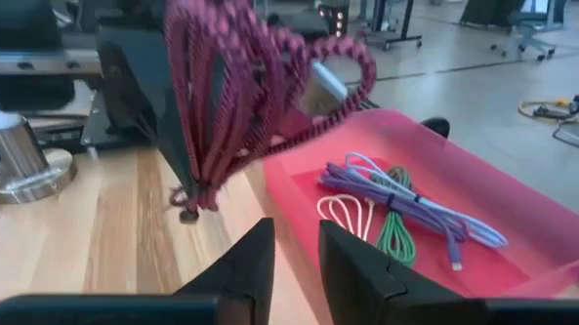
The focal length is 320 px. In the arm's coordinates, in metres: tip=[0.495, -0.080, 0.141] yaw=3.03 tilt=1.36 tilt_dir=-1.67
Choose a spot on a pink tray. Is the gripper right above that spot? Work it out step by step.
Pink tray: at (530, 268)
Where the gripper would land: below the image
Offset right in the image ≈ 0.209 m
Offset up in the image ≈ 0.106 m
Image right, in the arm's axes = (cos(yaw), sin(yaw)) = (cos(3.03), sin(3.03)) = (-0.994, 0.111)
Image up, in the arm's axes = (-sin(yaw), cos(yaw)) = (-0.111, -0.994)
Move = offset right × image right + offset up × image up = 0.209 × (-0.994, 0.111) + 0.106 × (-0.111, -0.994) = (-0.220, -0.082) m
New position = tip + move = (0.495, -0.080) + (-0.220, -0.082) = (0.275, -0.162) m
Distance to move = √((-0.220)² + (-0.082)²) = 0.235 m
Lined up (within 0.02 m)? 0.235 ≥ 0.02, so no
